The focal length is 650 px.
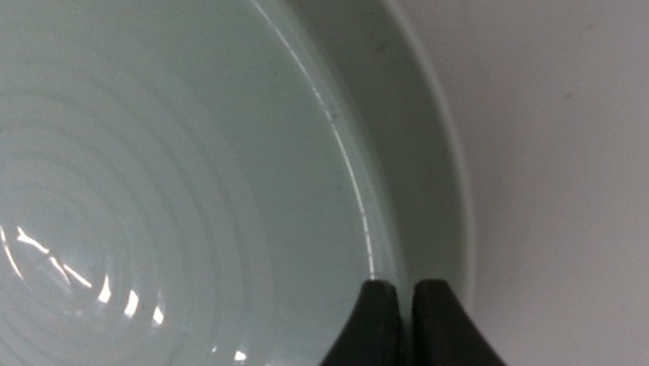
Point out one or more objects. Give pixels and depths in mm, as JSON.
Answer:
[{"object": "green bowl", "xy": [122, 164], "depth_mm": 153}]

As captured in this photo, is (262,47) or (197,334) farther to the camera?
(197,334)

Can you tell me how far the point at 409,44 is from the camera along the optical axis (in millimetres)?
146

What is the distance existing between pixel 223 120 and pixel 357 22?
37mm

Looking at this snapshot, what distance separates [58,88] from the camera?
0.499ft

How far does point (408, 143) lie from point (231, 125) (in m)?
0.04

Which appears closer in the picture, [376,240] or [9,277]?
[376,240]

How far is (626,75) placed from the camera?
135mm

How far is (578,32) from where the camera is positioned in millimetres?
136

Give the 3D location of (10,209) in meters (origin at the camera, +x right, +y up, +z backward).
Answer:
(-0.077, -0.006, -0.166)

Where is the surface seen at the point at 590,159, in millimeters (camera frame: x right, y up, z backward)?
(59, 5, -142)

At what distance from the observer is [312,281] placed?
149mm

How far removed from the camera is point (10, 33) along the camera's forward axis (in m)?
0.15

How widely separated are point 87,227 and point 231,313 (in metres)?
0.04

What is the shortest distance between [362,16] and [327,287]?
0.06 metres

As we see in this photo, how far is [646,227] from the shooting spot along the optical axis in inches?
5.59

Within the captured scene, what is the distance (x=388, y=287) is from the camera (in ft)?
0.38
